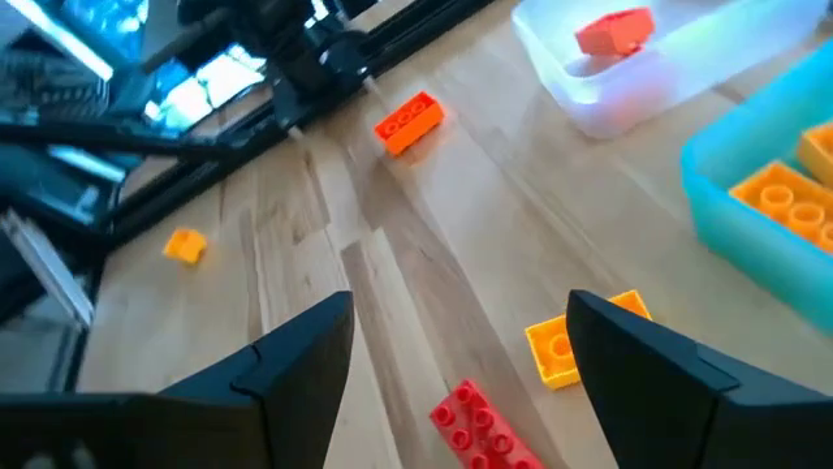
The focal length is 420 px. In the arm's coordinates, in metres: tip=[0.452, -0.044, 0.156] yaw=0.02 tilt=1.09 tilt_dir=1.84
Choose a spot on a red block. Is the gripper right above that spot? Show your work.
Red block: pixel (482, 424)
Going straight down, the gripper lands at: (574, 443)
Gap right in the image: about -0.042 m
Gap up in the image: about 0.008 m
Image right, in the arm's axes = (cos(yaw), sin(yaw)) = (cos(0.02), sin(0.02)) = (1.000, 0.020)
Image up, in the arm's axes = (-sin(yaw), cos(yaw)) = (-0.020, 1.000)
Move = gap right * image right + gap up * image up = -0.042 * (1.000, 0.020) + 0.008 * (-0.020, 1.000) = (-0.042, 0.007) m
Goal = tip + move = (0.452, -0.044) + (-0.042, 0.007) = (0.410, -0.037) m
Length of the move = sqrt((-0.042)^2 + 0.007^2) = 0.043 m
Lined up (within 0.02 m)? 0.043 >= 0.02, so no
